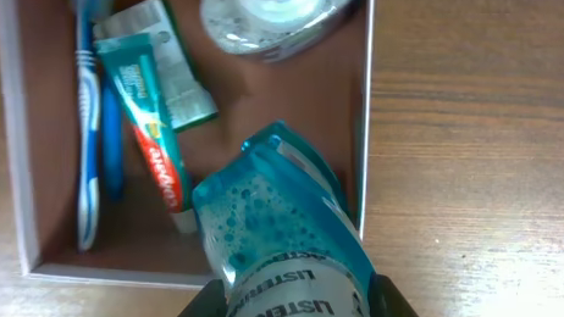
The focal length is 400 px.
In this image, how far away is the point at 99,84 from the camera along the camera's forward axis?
0.257 m

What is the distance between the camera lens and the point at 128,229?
30.6 cm

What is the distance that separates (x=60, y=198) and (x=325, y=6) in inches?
8.02

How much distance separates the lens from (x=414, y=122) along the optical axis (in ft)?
0.945

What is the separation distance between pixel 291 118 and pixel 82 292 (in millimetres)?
228

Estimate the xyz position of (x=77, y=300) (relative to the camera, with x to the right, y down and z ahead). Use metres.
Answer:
(-0.173, 0.120, 0.333)

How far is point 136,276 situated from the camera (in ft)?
0.751

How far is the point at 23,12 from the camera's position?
0.715 ft

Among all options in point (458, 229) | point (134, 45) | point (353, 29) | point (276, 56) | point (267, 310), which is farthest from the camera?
point (458, 229)

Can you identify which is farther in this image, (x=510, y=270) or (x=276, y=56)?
(x=510, y=270)

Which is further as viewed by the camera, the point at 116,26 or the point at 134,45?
the point at 116,26

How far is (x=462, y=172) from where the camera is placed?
0.292 m

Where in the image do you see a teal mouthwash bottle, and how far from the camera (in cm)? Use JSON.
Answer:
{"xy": [274, 224], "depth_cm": 10.2}

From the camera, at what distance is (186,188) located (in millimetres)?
279

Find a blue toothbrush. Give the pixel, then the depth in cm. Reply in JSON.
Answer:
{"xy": [87, 121], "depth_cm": 25.4}

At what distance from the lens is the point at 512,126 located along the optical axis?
28.3cm

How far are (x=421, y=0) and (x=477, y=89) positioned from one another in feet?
0.244

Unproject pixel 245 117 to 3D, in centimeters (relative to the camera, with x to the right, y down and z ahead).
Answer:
(-2.7, -3.0, 29.5)

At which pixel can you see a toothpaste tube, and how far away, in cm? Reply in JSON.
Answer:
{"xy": [143, 109], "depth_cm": 24.7}

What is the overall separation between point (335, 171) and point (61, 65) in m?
0.199
